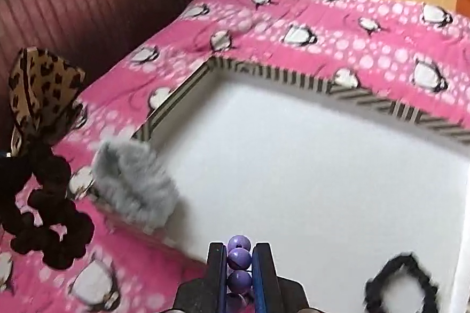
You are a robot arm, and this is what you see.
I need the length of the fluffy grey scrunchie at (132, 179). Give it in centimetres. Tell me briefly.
Somewhere around 7.8 cm.

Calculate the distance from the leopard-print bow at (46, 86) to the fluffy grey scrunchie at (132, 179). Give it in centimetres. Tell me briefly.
roughly 10.4 cm

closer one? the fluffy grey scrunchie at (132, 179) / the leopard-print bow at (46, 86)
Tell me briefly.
The leopard-print bow is nearer.

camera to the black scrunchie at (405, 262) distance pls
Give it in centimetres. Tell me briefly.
Roughly 22.4 cm.

